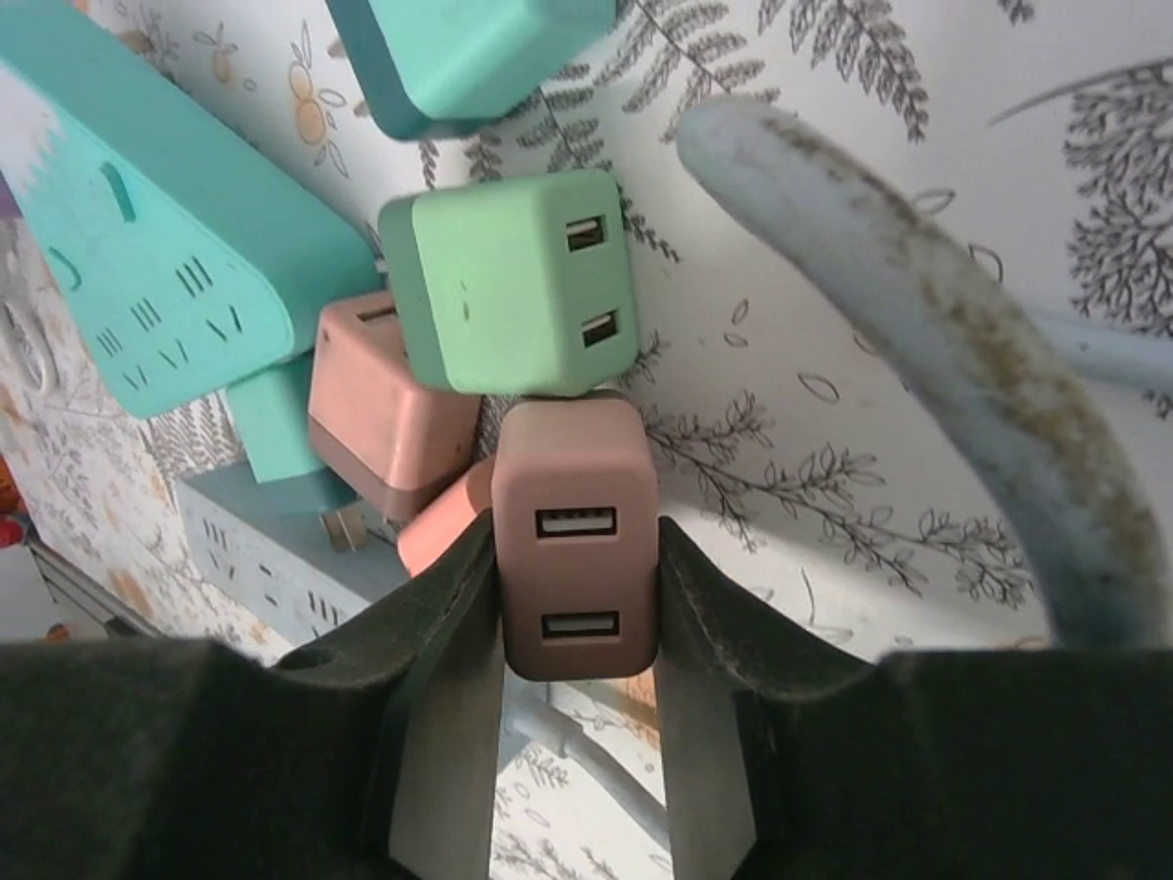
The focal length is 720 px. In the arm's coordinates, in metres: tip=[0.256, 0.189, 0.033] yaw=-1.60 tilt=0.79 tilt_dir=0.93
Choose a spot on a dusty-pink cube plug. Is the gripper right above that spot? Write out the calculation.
Dusty-pink cube plug: pixel (572, 560)
Spot straight below the gripper: (643, 489)
Offset right in the image ≈ 0.019 m, ignoring height (the point only appears left of the landing spot because of the viewpoint)
Offset up in the image ≈ 0.016 m, ignoring height (the point only appears below the landing spot because of the viewpoint)
Image right, in the arm's axes = (cos(yaw), sin(yaw)) = (cos(-1.60), sin(-1.60)) = (-0.029, -1.000)
Image up, in the arm's axes = (-sin(yaw), cos(yaw)) = (1.000, -0.029)
Move = offset right × image right + offset up × image up = 0.019 × (-0.029, -1.000) + 0.016 × (1.000, -0.029) = (0.015, -0.019) m
New position = tip + move = (0.256, 0.189) + (0.015, -0.019) = (0.271, 0.170) m
Distance to move = √(0.015² + (-0.019)²) = 0.024 m
Lined up (within 0.02 m)? 0.024 ≥ 0.02, so no
